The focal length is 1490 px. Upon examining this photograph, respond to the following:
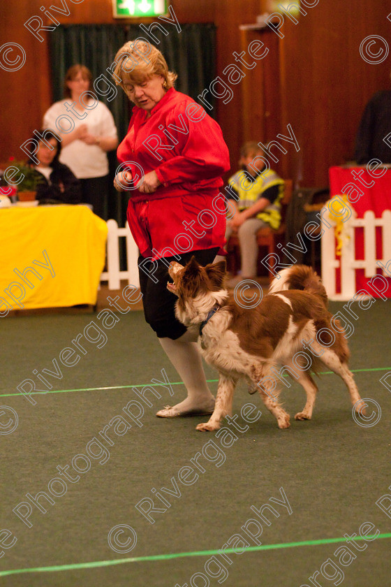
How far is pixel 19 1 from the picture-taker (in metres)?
15.9

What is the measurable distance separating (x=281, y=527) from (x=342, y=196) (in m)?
8.58

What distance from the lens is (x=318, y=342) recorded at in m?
6.31

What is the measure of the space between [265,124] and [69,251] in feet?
16.8

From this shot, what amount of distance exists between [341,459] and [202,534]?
134 cm

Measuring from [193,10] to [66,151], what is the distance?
277cm

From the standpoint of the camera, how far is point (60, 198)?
12977mm

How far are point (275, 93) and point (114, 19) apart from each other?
192cm

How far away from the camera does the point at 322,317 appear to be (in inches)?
250

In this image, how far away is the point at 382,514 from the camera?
434cm

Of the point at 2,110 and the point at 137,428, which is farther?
the point at 2,110

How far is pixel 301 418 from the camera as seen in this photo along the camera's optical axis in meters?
6.39

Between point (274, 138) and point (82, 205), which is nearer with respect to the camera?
point (82, 205)

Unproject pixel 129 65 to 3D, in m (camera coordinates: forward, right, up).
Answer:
(5.76, -0.26, 0.88)

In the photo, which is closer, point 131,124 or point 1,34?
point 131,124

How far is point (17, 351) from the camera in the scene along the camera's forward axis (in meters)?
9.55

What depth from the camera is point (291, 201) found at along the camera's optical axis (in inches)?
560

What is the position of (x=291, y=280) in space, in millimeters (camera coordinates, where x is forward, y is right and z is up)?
(6723, 434, 58)

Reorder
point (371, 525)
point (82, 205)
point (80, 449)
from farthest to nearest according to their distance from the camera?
point (82, 205), point (80, 449), point (371, 525)

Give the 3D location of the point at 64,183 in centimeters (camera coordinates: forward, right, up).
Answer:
(1313, -116, 97)

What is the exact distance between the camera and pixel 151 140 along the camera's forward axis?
19.3 ft

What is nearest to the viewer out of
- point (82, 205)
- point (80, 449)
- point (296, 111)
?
point (80, 449)

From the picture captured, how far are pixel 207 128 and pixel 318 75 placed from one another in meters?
9.70
